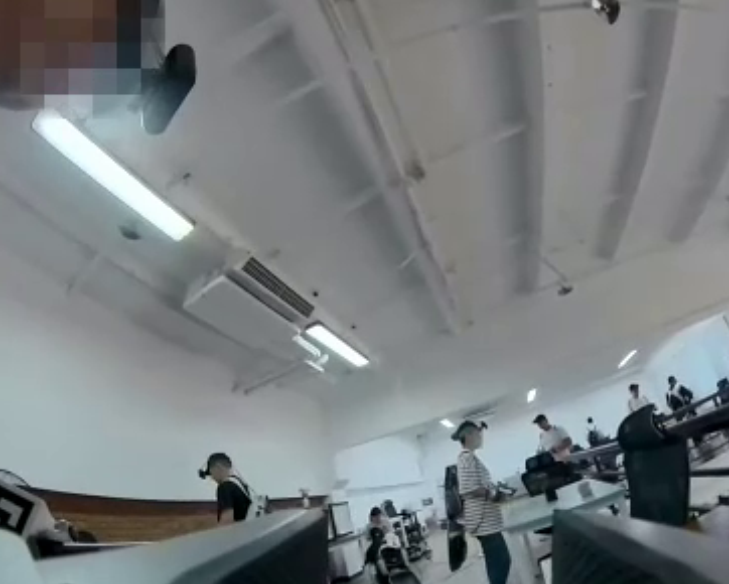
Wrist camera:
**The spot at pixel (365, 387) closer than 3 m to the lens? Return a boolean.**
False

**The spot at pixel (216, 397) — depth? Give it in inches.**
136.1 in.

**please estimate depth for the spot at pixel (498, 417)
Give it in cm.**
506.9 cm.

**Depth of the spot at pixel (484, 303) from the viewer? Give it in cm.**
442.5 cm.

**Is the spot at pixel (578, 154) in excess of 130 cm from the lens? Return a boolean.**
True

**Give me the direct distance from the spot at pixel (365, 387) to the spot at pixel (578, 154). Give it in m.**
4.438 m.

